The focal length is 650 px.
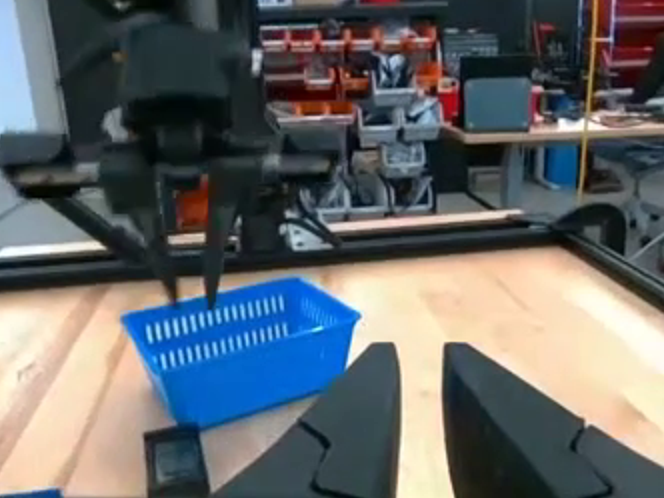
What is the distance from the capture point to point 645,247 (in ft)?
9.193

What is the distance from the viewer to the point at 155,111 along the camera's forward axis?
12.52 inches

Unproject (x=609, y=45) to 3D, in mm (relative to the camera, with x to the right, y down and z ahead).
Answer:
(1622, -1193, 3723)

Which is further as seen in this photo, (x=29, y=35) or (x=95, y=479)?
(x=29, y=35)

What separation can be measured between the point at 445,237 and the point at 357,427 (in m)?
0.732

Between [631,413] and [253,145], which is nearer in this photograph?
[253,145]

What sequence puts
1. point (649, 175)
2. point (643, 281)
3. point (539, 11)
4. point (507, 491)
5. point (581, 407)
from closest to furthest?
point (507, 491) → point (581, 407) → point (643, 281) → point (649, 175) → point (539, 11)

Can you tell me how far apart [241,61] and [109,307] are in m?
0.426

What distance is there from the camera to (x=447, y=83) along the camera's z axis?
7.509 feet

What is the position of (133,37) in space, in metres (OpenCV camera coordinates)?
(-0.094, -0.100, 0.310)

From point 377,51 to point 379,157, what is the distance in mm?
357

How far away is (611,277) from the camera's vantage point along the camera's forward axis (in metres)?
0.674

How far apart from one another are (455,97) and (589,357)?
6.285 ft

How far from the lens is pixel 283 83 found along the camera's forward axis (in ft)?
7.291

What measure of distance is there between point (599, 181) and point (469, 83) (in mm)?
1762

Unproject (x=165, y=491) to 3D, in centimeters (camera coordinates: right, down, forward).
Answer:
(-9.4, 13.7, 36.7)

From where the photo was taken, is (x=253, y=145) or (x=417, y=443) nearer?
(x=253, y=145)

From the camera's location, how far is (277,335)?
55.0 cm

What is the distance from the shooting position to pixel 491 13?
12.618 feet

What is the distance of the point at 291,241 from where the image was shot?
787 mm

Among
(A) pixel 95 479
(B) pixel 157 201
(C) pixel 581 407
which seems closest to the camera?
(B) pixel 157 201

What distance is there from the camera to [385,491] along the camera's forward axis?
2.61 inches

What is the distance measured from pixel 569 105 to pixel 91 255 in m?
2.357
